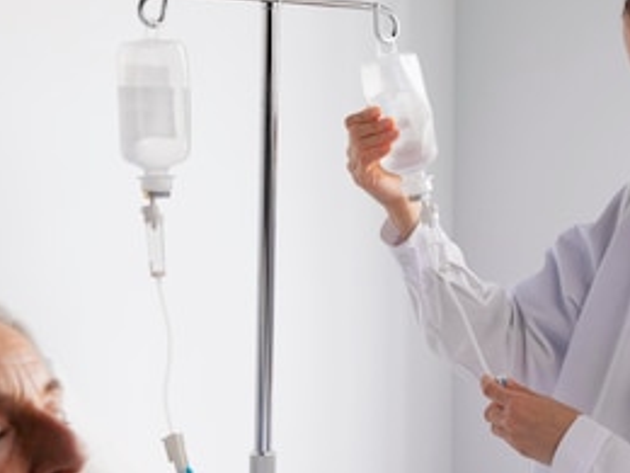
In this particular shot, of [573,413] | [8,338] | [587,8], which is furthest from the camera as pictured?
[587,8]

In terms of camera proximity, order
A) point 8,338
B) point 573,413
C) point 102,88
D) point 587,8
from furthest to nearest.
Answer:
point 587,8 → point 102,88 → point 573,413 → point 8,338

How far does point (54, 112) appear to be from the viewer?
2398mm

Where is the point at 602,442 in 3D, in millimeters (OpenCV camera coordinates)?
(318, 228, 1986)

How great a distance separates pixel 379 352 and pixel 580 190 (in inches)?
18.3

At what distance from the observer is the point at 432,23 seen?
3.24m

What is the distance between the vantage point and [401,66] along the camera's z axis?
2.13 m

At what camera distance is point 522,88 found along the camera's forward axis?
3.23 metres

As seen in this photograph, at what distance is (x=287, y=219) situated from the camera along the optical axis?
285cm

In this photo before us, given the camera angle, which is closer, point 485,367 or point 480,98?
point 485,367

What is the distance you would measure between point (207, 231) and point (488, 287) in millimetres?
526

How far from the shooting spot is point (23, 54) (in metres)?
2.34

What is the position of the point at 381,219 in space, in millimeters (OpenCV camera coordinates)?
(112, -28, 3039)

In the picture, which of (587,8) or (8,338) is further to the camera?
(587,8)

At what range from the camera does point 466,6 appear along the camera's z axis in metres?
3.30

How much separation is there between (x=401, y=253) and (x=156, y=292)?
45 cm

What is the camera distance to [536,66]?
3212 mm

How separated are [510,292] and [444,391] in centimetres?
91

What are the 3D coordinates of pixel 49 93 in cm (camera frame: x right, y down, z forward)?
(-34, -18, 239)

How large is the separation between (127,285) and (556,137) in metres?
0.99

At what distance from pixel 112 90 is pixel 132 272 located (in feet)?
0.82

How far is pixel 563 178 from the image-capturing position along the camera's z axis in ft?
10.5
